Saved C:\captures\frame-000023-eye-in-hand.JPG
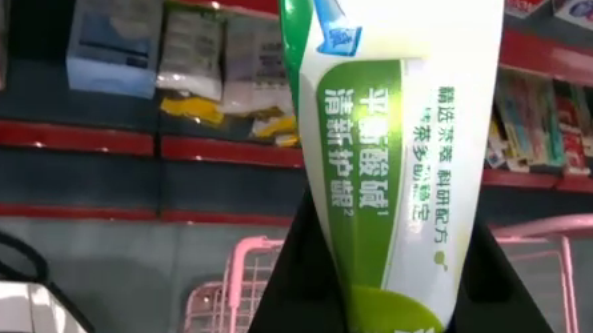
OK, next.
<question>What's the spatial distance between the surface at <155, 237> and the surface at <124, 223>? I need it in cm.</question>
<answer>Straight line: 8.3cm.</answer>
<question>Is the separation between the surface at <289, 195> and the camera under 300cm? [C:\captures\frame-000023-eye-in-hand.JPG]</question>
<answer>Yes.</answer>
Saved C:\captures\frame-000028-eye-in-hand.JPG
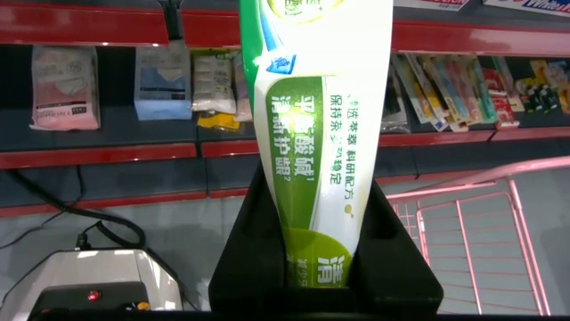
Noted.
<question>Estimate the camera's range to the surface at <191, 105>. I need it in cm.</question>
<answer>I'd say 67.2cm.</answer>
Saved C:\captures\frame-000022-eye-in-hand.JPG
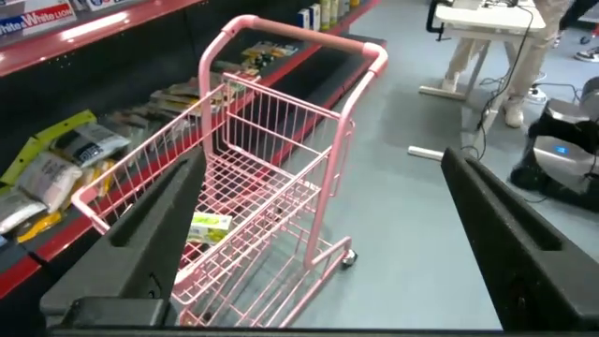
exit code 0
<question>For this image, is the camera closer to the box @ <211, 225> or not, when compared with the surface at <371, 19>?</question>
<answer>Yes.</answer>
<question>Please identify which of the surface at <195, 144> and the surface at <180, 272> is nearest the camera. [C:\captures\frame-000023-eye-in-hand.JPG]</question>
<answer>The surface at <195, 144> is in front.</answer>
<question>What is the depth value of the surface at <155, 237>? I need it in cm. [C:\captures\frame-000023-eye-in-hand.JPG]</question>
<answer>The depth is 115.0cm.</answer>
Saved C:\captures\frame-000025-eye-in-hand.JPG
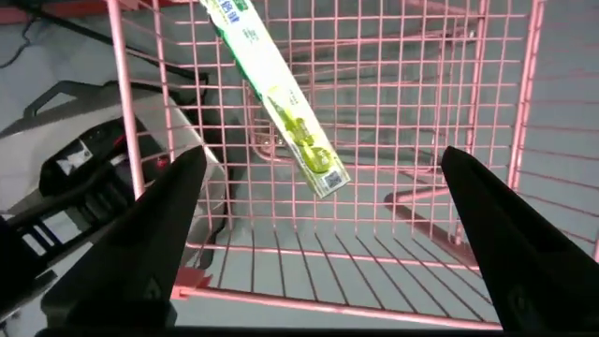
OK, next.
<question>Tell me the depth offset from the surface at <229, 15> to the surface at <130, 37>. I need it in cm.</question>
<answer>61.3cm farther.</answer>
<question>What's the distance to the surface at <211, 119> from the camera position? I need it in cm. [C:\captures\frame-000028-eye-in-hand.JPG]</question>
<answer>Close to 70.3cm.</answer>
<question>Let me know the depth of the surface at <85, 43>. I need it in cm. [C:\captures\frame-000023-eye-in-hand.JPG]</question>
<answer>The surface at <85, 43> sits about 69.7cm away.</answer>
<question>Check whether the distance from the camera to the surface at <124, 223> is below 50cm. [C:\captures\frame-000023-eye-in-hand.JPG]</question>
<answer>No.</answer>
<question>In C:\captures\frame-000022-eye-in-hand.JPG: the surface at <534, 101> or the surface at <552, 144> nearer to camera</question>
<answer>The surface at <552, 144> is the nearer one.</answer>
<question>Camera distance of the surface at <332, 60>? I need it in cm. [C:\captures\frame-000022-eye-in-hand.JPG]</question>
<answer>I'd say 208.6cm.</answer>
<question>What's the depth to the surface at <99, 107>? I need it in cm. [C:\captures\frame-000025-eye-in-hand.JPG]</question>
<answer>Roughly 71.6cm.</answer>
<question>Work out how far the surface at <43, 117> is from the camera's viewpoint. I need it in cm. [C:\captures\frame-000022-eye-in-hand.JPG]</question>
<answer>Estimated at 94.2cm.</answer>
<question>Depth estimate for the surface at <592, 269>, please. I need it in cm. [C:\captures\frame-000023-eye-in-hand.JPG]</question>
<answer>Depth: 147.3cm.</answer>
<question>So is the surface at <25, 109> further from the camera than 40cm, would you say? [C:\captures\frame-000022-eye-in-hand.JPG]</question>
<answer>Yes.</answer>
